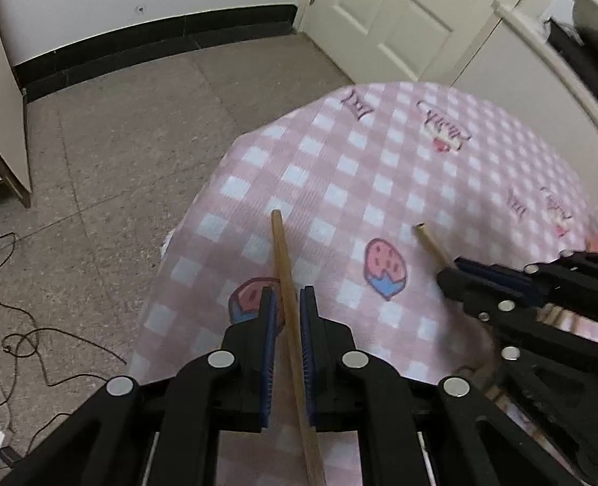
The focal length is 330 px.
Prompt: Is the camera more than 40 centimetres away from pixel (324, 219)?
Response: Nope.

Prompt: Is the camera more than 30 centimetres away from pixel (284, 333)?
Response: Nope.

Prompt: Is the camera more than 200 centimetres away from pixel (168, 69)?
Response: Nope.

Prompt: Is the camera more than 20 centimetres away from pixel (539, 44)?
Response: Yep.

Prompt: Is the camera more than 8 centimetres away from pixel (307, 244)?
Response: Yep.

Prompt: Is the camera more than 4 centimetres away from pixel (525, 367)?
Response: Yep.

